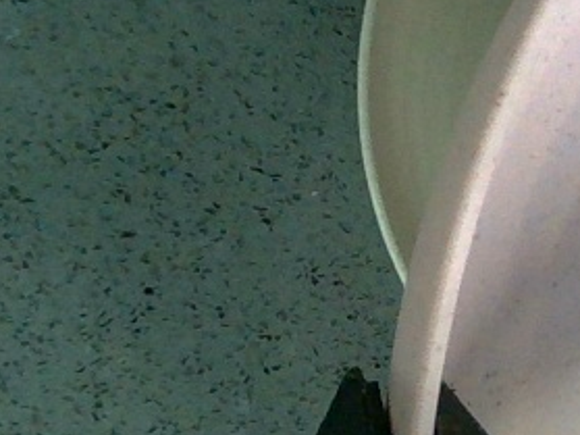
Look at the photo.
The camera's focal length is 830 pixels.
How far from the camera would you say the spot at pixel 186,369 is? 23.6 cm
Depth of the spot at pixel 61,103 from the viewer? 23.7 cm
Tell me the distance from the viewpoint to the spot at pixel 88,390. 23.4 cm
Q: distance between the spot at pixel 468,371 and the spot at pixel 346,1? 15.4 cm
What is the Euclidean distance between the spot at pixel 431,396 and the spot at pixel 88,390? 16.8 cm
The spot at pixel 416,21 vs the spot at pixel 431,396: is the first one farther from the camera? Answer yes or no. yes
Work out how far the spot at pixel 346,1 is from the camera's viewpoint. 24.3 cm
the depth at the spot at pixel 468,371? 11.4 cm
